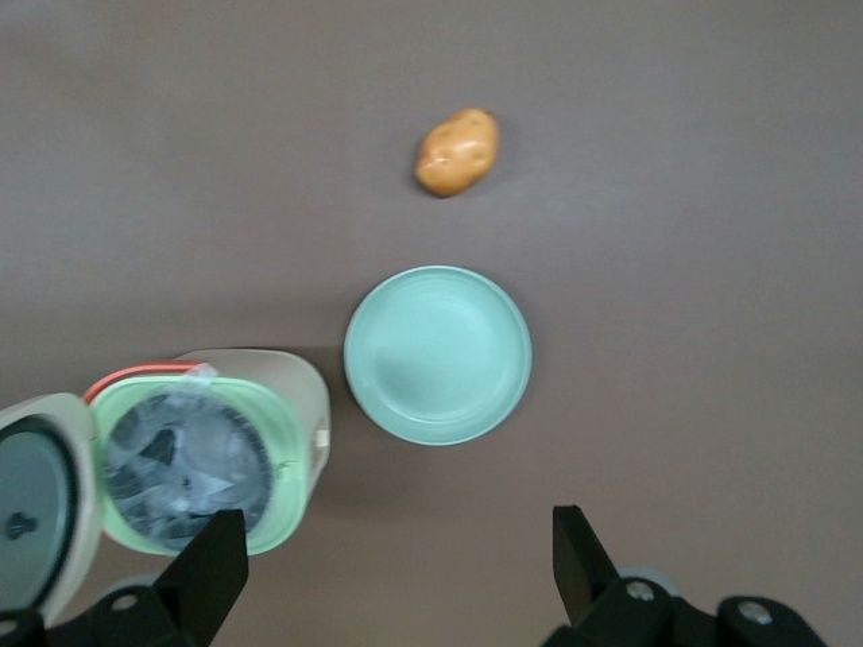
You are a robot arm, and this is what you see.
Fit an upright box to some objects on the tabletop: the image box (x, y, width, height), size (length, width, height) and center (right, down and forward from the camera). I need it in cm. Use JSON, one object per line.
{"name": "turquoise plate", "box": [344, 266, 187, 179], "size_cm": [19.9, 19.6, 1.8], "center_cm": [0.7, 3.6, 58.3]}

